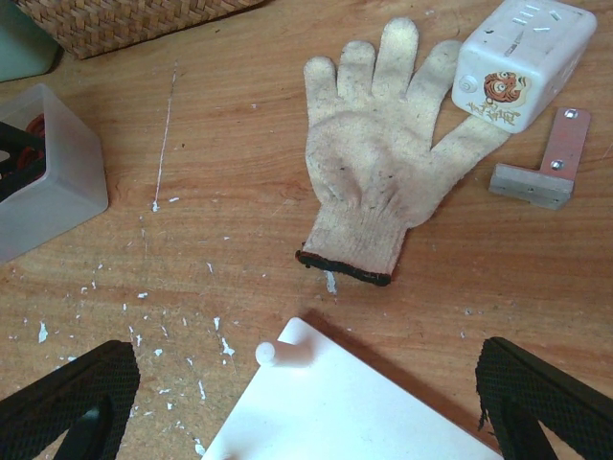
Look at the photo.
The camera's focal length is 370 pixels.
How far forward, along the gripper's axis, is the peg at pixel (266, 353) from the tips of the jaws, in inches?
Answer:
2.5 in
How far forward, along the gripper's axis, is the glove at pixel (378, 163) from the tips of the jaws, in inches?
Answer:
7.6 in
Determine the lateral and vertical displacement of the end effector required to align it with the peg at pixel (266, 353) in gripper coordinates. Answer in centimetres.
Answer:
2.0 cm left and 6.2 cm down
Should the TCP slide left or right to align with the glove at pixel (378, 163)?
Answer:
right
